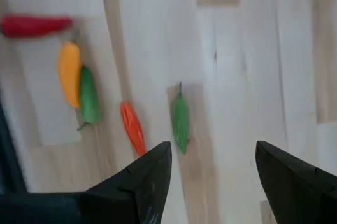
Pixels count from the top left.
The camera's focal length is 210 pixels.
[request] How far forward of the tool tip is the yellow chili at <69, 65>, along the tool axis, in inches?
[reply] 3.2
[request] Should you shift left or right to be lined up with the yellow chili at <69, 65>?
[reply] left
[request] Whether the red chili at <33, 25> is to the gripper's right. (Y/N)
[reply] N
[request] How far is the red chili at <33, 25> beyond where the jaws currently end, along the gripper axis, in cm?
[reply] 8.6
